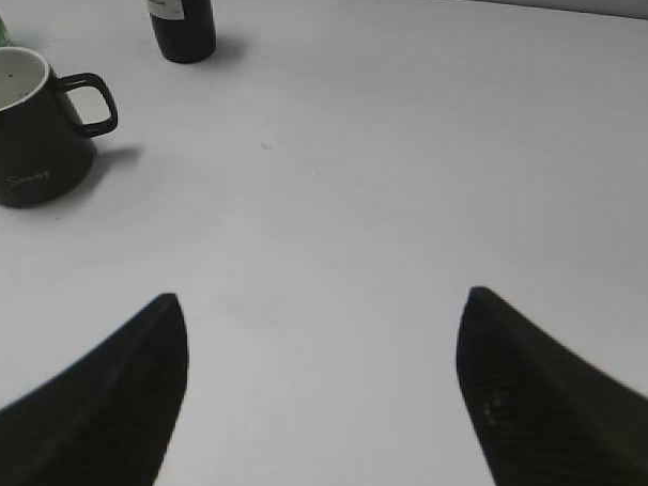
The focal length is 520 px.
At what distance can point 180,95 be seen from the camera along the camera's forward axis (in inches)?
19.50

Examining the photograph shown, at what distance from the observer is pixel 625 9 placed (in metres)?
0.585

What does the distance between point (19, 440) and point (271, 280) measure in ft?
0.993

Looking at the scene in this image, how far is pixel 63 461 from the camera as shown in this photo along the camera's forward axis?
66 mm

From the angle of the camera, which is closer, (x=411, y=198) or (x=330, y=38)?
(x=411, y=198)

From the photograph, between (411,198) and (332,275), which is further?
(411,198)

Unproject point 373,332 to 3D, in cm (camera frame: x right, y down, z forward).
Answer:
(3.3, 5.9, 34.6)

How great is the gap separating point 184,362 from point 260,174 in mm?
326

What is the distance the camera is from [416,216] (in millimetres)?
407

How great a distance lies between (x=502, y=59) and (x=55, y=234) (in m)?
0.446

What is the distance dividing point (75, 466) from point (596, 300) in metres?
0.366

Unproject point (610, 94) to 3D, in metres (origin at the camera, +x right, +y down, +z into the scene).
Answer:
(0.275, -0.143, 0.500)

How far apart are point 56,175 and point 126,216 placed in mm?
59

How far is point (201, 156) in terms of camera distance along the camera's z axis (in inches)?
17.54

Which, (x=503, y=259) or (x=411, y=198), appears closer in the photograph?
(x=503, y=259)

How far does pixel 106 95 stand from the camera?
0.405 m

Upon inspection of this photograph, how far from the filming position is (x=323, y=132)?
46.5 centimetres

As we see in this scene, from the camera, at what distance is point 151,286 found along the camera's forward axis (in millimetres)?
367

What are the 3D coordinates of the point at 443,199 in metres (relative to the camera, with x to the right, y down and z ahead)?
(0.096, -0.035, 0.418)

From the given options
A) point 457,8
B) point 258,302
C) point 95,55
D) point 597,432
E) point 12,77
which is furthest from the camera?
point 457,8

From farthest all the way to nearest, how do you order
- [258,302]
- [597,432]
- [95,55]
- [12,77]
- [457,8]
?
[457,8] → [95,55] → [12,77] → [258,302] → [597,432]

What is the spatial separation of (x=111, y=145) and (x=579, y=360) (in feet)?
1.443

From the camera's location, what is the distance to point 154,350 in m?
0.099
